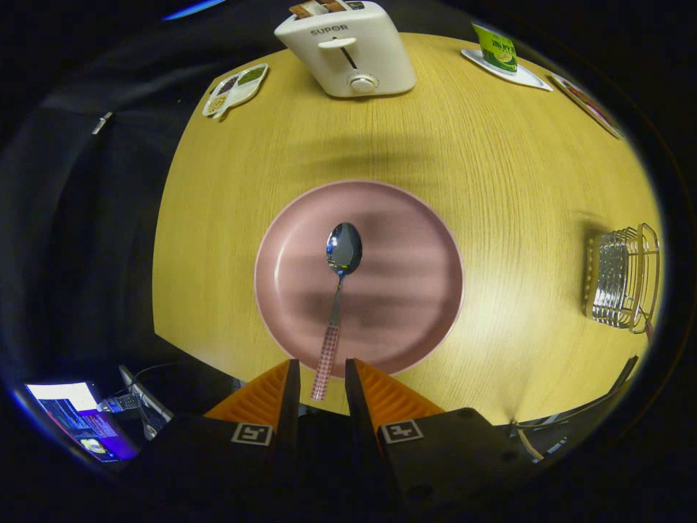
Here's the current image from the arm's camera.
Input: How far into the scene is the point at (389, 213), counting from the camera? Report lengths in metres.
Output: 0.229 metres
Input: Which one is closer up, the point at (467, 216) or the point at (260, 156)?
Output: The point at (467, 216)
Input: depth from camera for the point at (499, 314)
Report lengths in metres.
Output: 0.195 metres
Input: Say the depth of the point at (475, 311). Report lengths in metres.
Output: 0.204 metres
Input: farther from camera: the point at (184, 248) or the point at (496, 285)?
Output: The point at (184, 248)
